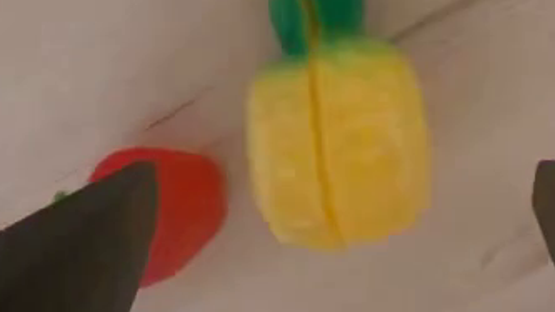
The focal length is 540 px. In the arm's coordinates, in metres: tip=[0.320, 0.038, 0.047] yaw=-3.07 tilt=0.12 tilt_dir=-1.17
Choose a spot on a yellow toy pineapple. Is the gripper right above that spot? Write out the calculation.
Yellow toy pineapple: pixel (339, 166)
Where the gripper would land: (351, 145)
Error right in the image ≈ -0.002 m
Error up in the image ≈ -0.005 m
Image right, in the arm's axes = (cos(yaw), sin(yaw)) = (cos(-3.07), sin(-3.07)) = (-0.997, -0.072)
Image up, in the arm's axes = (-sin(yaw), cos(yaw)) = (0.072, -0.997)
Move = error right × image right + error up × image up = -0.002 × (-0.997, -0.072) + (-0.005) × (0.072, -0.997) = (0.002, 0.005) m
Target = tip + move = (0.320, 0.038) + (0.002, 0.005) = (0.322, 0.043) m
Distance to move = √(0.002² + 0.005²) = 0.005 m
Lined up (within 0.02 m)? 0.005 < 0.02, so yes
